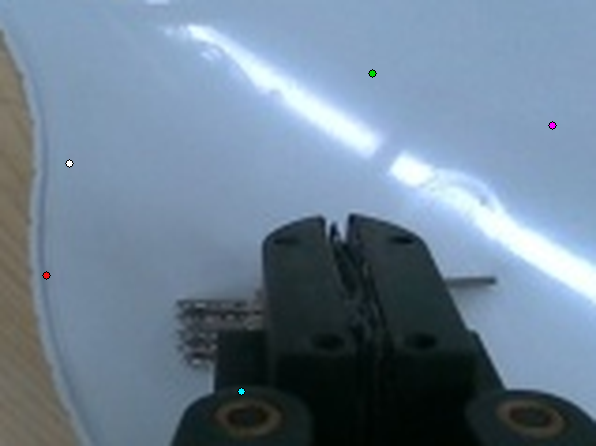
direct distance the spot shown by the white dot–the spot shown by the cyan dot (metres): 0.101
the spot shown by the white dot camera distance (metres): 0.165
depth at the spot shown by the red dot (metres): 0.163
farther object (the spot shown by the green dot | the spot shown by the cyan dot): spot shown by the green dot
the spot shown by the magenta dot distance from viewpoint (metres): 0.163
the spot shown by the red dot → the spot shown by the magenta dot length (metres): 0.105
